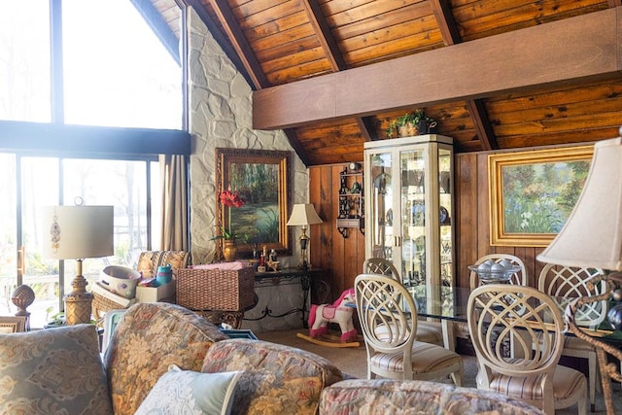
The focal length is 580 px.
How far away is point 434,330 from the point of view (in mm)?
4379

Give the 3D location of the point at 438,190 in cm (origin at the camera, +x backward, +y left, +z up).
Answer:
(-546, -120, 15)

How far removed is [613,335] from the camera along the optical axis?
293cm

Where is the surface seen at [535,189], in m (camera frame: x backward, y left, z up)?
(-5.05, -1.95, 0.16)

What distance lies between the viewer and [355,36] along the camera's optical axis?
5.23m

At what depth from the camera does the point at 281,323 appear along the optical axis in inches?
263

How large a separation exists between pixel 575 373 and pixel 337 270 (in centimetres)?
369

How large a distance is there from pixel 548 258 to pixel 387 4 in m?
3.85

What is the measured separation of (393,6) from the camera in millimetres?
4789

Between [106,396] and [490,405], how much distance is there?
1604mm

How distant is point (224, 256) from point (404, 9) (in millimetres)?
3027

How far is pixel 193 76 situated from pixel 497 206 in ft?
11.2

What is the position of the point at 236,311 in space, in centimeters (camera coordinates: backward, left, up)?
(-502, 64, -89)

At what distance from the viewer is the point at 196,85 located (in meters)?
6.27

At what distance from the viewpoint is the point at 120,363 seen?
2445mm

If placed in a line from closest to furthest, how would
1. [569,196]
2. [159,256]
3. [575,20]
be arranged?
[575,20], [569,196], [159,256]

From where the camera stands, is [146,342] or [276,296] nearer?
[146,342]

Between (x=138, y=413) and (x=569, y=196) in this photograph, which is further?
(x=569, y=196)

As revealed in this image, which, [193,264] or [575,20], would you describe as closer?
[575,20]

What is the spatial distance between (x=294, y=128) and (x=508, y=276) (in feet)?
11.0

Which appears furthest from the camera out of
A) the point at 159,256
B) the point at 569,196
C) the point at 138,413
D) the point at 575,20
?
the point at 159,256

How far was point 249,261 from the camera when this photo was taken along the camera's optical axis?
5.74 m

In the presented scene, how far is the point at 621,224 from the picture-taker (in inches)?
50.5
